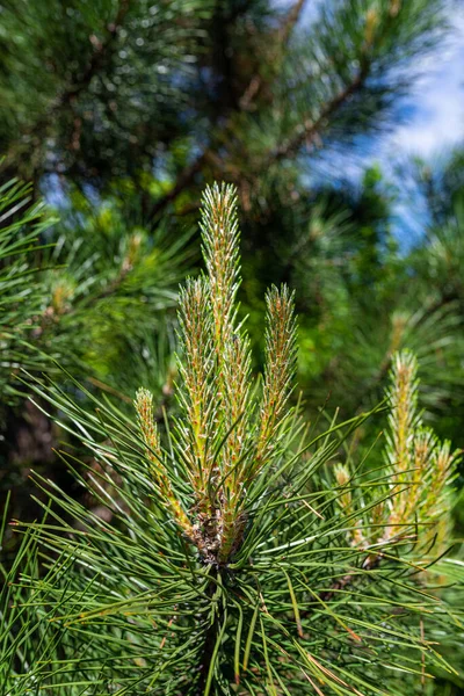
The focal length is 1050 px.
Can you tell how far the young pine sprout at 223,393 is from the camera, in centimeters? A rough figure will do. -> The depth is 49 cm.
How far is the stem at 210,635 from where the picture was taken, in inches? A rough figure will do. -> Approximately 21 in.
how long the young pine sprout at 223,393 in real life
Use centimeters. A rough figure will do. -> Maybe 17 cm.
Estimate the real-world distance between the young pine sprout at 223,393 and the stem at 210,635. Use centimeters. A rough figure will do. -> They're about 13 cm apart.
